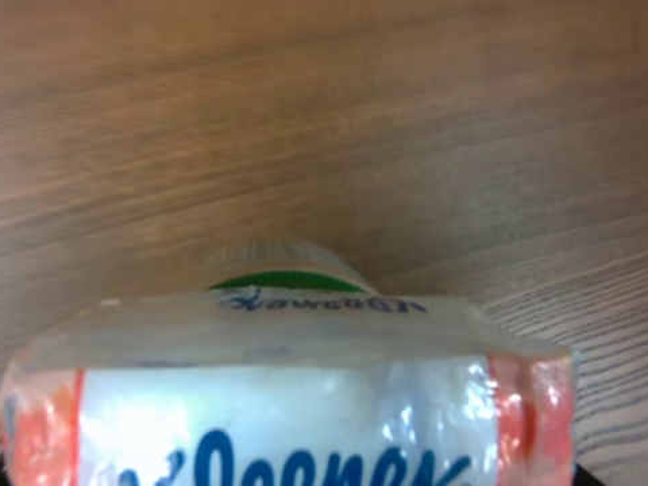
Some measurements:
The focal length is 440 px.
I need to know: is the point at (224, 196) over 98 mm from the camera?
yep
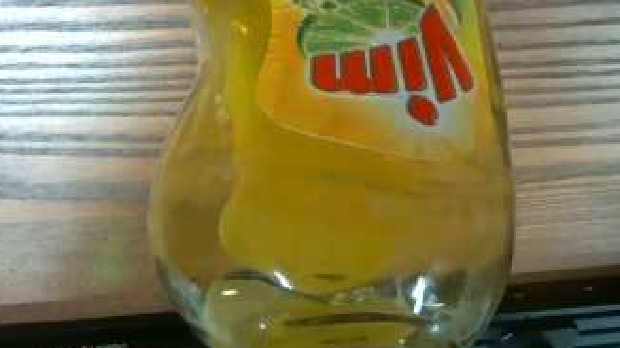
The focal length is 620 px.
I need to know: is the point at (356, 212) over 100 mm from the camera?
nope
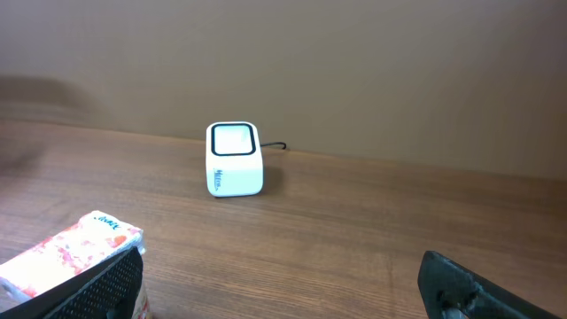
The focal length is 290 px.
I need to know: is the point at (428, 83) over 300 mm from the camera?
yep
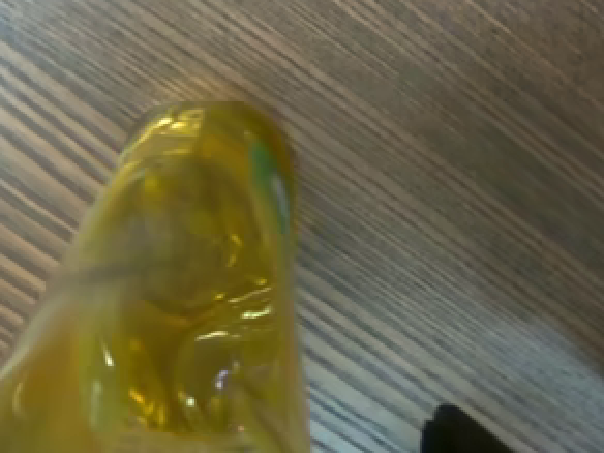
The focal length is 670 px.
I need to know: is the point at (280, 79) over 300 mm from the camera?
nope
